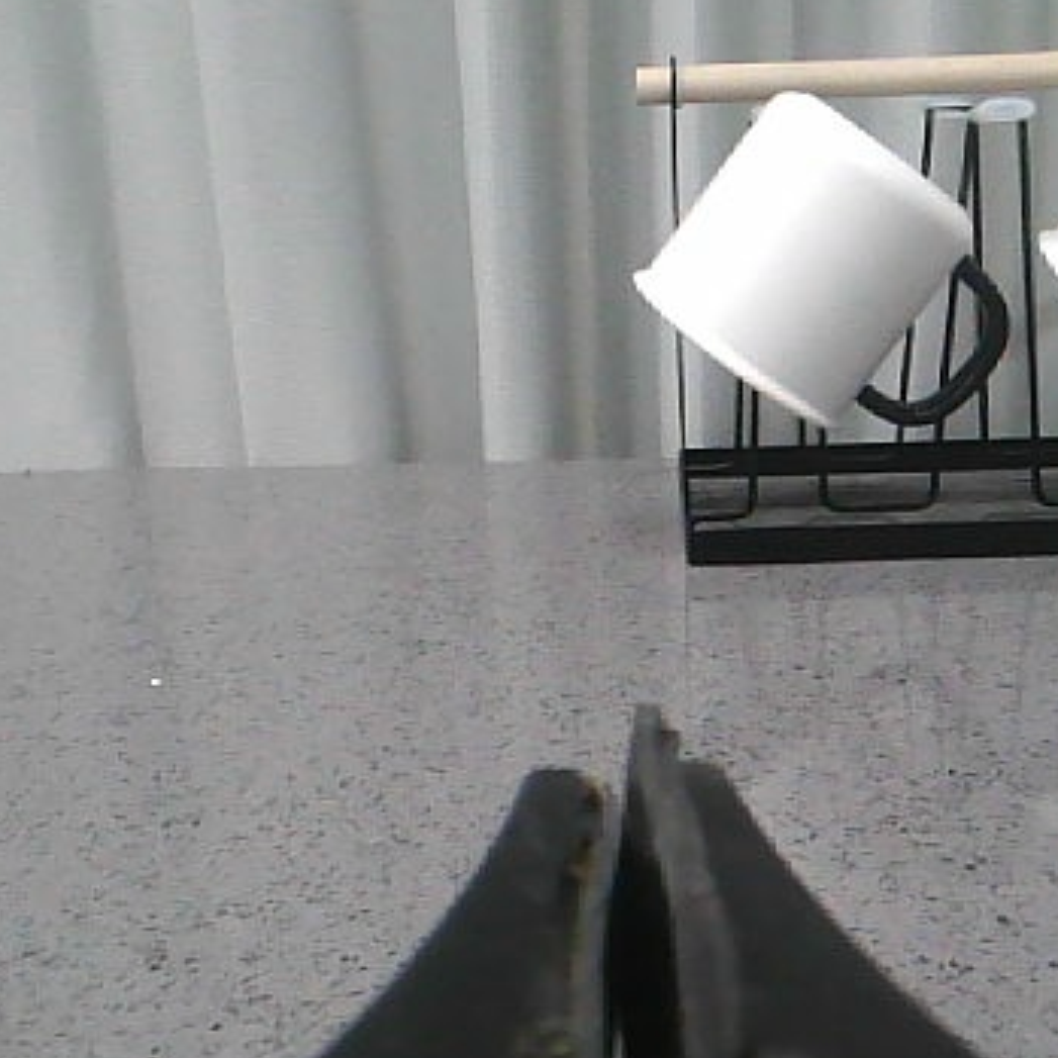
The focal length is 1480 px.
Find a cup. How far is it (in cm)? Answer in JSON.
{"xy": [816, 244], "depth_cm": 49.2}
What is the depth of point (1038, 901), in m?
0.325
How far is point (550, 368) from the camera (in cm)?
72.1
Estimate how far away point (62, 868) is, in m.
0.357
